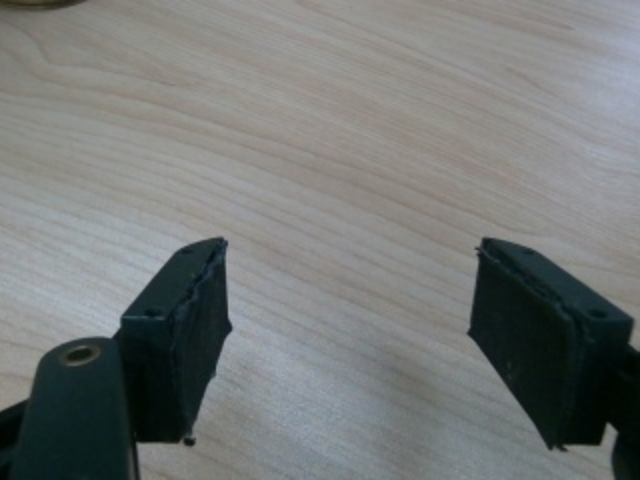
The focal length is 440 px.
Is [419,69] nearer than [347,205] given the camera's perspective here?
No

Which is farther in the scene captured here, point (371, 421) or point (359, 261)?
point (359, 261)

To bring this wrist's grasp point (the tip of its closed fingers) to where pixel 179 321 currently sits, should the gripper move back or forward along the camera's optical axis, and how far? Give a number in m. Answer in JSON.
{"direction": "back", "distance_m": 0.044}

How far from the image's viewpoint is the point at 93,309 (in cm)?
13.2

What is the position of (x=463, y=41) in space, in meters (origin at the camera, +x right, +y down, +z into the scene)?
(0.074, -0.104, 0.226)

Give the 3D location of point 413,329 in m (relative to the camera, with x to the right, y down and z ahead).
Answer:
(0.029, 0.028, 0.137)

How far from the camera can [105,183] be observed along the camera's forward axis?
0.159m

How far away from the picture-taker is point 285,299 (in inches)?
5.48

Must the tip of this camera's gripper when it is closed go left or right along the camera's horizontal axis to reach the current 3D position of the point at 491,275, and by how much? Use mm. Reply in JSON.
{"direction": "right", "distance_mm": 29}

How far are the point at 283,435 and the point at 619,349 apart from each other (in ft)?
0.273

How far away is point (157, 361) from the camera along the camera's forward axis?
0.067m

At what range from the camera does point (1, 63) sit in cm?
19.1

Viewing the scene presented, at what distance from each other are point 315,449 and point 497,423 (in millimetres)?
52

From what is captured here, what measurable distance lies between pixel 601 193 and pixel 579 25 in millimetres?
127

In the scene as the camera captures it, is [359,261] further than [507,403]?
Yes

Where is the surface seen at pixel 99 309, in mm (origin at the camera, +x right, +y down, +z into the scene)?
(-68, 21, 132)

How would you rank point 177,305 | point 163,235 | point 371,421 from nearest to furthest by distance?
point 177,305 < point 371,421 < point 163,235

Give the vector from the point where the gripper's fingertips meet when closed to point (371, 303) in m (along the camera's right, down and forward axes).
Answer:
(0.009, 0.014, 0.028)

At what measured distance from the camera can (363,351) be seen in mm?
132

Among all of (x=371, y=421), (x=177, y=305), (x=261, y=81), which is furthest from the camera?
(x=261, y=81)

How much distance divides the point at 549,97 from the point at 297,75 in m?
0.119

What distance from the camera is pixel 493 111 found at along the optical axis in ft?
0.646

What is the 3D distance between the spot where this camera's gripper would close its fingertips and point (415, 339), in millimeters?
40

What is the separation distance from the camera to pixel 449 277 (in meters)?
0.148

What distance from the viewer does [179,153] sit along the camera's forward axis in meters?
0.169

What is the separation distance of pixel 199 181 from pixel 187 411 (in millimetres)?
107

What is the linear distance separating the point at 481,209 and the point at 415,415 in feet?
0.269
